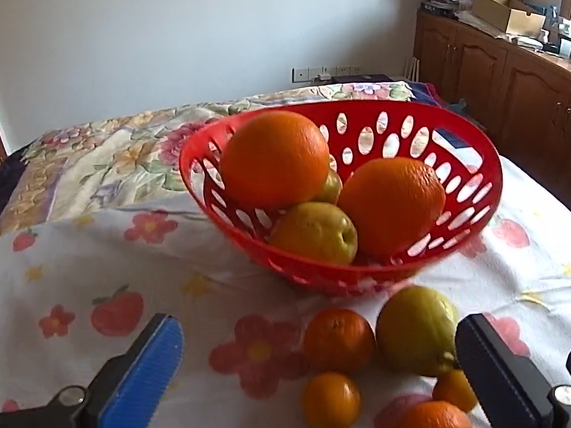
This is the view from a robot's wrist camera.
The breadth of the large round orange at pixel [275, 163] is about 84mm.
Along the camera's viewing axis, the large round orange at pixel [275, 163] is 261mm out.
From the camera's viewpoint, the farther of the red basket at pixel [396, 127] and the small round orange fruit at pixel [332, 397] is the red basket.
